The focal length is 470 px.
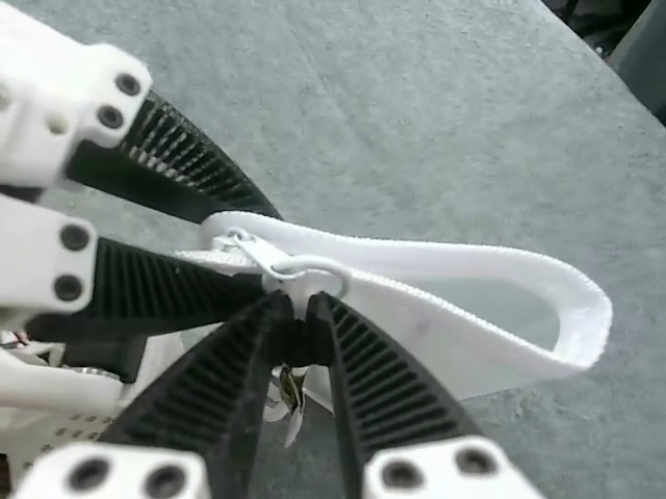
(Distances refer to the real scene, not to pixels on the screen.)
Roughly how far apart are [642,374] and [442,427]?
0.33m

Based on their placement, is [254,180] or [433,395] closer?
[433,395]

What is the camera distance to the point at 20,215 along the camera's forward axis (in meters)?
0.09

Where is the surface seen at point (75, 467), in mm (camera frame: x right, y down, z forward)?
(-38, 33, 71)

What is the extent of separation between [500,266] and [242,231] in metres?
0.07

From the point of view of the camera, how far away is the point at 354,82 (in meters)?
0.45

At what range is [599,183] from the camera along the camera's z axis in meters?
0.42

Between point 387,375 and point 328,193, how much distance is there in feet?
0.98

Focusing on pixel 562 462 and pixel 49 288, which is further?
pixel 562 462

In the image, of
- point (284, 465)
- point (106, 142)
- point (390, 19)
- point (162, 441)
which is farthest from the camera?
point (390, 19)

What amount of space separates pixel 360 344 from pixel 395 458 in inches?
1.28

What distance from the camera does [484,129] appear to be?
435mm

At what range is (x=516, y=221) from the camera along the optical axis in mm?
391

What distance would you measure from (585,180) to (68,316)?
1.414ft

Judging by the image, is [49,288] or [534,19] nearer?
[49,288]

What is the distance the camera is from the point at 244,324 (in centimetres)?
11.4

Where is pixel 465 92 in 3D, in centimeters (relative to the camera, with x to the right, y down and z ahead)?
(13.3, -14.6, 45.5)

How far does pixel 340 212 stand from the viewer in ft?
1.25

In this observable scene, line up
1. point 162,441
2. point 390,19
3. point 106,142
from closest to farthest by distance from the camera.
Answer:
point 162,441
point 106,142
point 390,19

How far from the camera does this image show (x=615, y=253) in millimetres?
385

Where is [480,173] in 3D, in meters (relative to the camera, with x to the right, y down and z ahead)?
(0.133, -0.062, 0.411)

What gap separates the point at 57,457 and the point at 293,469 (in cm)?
24.5

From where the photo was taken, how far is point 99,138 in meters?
0.11
